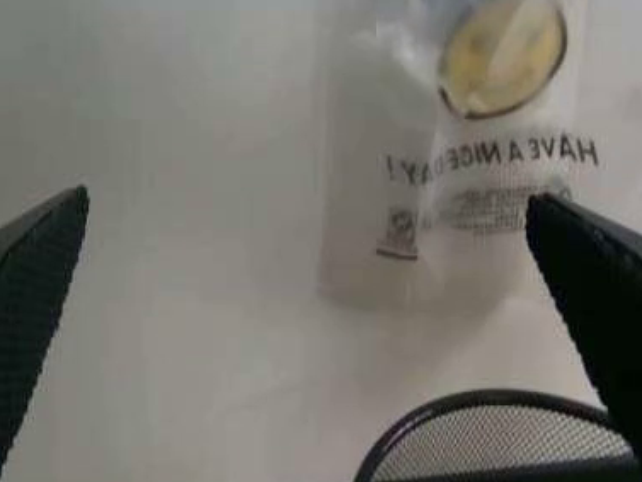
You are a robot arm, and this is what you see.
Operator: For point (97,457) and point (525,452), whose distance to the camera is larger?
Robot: Probably point (525,452).
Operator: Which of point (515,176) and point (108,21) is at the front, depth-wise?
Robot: Should be point (108,21).
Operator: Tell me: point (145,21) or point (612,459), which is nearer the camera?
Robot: Pretty sure it's point (145,21).
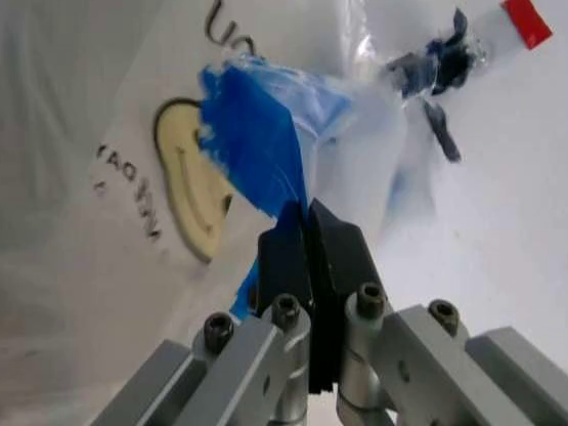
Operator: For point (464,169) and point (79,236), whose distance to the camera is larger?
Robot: Probably point (79,236).
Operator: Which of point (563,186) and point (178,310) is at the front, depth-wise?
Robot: Should be point (563,186).
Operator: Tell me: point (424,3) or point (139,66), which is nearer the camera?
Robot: Pretty sure it's point (424,3).
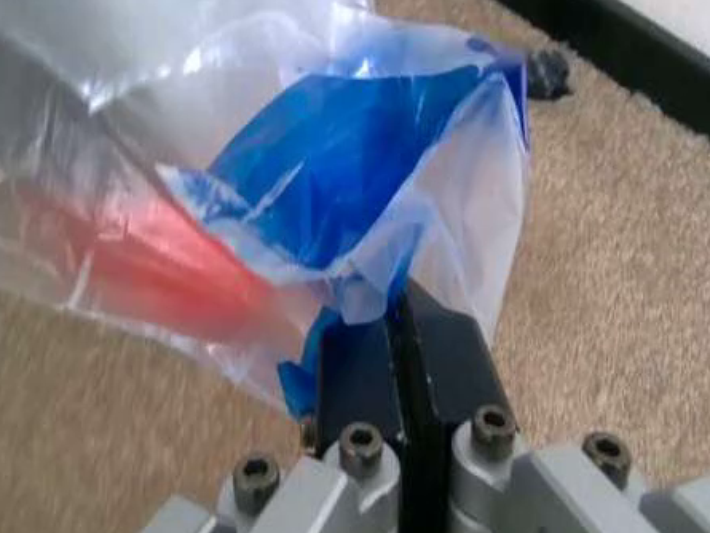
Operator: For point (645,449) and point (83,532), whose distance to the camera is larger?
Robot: Probably point (645,449).
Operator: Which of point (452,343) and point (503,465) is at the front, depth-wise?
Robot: Should be point (503,465).
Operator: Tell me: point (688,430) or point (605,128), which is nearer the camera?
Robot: Pretty sure it's point (688,430).
